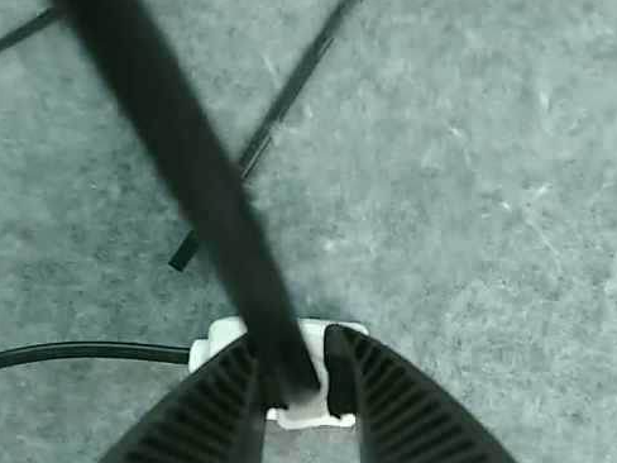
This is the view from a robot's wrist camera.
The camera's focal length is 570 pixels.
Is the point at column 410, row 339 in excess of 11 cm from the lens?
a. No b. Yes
b. Yes
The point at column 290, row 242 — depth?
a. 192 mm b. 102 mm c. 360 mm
a. 192 mm
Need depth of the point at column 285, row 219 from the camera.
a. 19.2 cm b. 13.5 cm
a. 19.2 cm
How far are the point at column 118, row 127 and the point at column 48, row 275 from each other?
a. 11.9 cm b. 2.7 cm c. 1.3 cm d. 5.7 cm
d. 5.7 cm
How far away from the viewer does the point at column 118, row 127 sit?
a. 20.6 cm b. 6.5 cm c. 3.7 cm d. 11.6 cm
a. 20.6 cm
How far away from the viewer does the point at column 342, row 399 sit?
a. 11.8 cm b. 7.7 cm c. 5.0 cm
a. 11.8 cm
